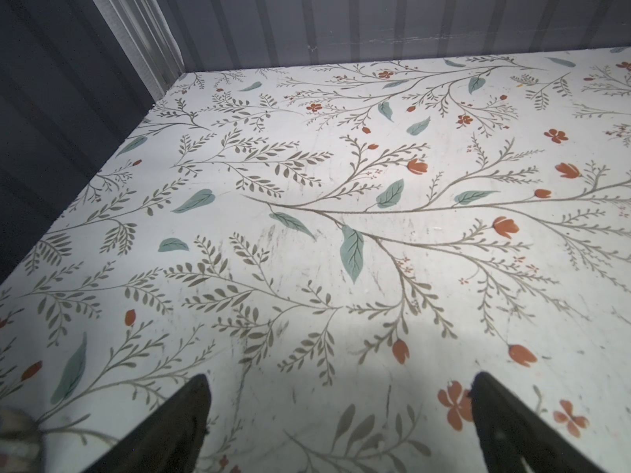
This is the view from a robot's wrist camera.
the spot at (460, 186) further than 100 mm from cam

Yep.

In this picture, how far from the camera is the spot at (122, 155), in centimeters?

About 27.3 cm.

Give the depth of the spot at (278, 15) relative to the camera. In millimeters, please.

About 337 mm.

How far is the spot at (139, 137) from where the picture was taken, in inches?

About 11.3 in.

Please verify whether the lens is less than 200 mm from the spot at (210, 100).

Nope.

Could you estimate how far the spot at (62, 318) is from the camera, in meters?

About 0.176 m.

